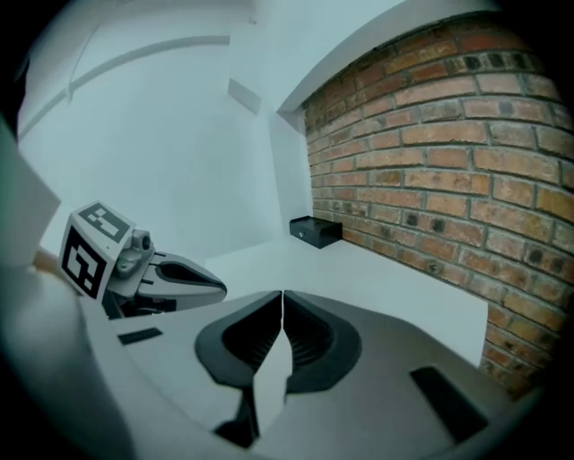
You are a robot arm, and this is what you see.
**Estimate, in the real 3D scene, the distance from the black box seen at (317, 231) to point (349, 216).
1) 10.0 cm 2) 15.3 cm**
2

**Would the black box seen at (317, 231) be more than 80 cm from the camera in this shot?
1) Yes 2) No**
2

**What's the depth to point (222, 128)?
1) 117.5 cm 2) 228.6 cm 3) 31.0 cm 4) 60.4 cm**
4

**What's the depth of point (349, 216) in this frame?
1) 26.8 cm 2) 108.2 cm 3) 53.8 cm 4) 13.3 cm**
3

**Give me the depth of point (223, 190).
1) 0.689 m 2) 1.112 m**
1

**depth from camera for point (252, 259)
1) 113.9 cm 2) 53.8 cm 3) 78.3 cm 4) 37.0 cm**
2

